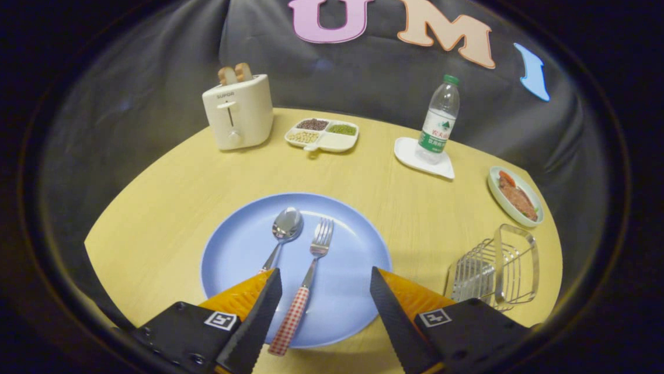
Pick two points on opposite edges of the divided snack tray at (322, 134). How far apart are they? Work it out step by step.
True size: about 17.2 cm
Edges: (285, 133), (358, 136)
Size in the image = sqrt((358 - 285)^2 + (136 - 133)^2) = 73 px
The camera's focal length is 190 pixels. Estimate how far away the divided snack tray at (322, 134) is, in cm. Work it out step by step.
Depth = focal length * true size / size in the image = 190 * 17.2 / 73 = 44.8 cm
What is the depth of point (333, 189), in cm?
31.4
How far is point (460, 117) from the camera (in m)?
0.475
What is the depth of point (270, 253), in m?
0.212
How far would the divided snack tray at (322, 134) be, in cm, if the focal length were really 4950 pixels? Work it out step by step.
Depth = focal length * true size / size in the image = 4950 * 17.2 / 73 = 1166.3 cm
